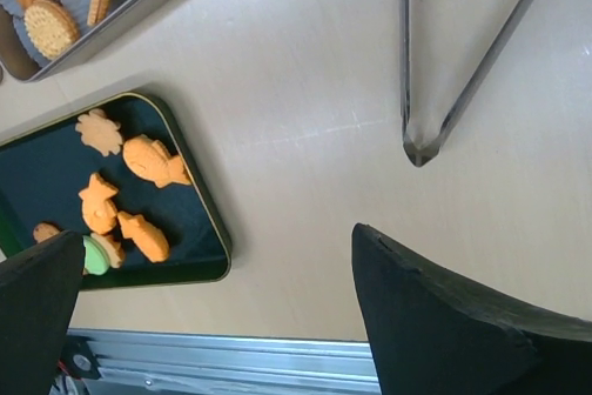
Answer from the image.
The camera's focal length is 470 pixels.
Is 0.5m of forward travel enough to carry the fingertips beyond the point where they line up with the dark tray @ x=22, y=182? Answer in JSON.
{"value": true}
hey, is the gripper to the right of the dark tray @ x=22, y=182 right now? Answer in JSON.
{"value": true}
